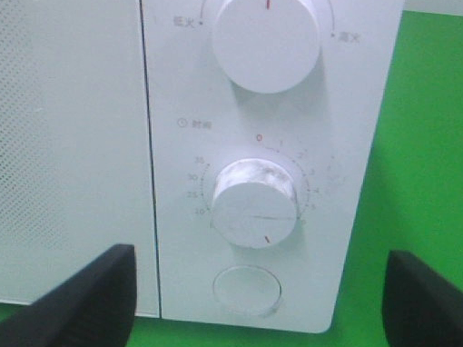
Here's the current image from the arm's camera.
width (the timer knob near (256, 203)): 3.5 centimeters
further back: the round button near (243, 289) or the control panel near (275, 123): the round button
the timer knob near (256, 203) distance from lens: 18.8 centimeters
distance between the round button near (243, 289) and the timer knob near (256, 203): 7.1 centimeters
